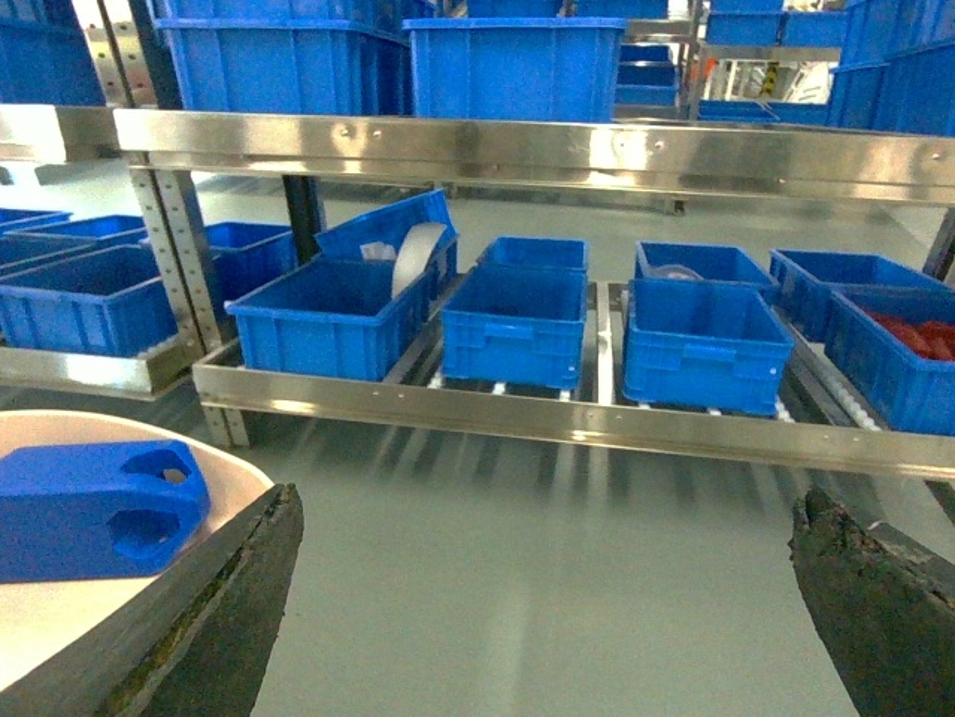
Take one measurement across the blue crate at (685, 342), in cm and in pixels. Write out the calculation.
Real span ≈ 31.8 cm
Endpoints: (626, 336), (787, 354)
Span in the image = √((787 - 626)² + (354 - 336)²) = 162 px
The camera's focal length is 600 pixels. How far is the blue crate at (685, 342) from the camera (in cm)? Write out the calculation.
Depth = focal length · real span / span in the image = 600 · 31.8 / 162 = 117.8 cm
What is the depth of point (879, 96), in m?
1.354
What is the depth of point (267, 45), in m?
1.000
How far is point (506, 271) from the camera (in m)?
1.669
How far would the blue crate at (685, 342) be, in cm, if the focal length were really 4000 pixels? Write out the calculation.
Depth = focal length · real span / span in the image = 4000 · 31.8 / 162 = 785.2 cm
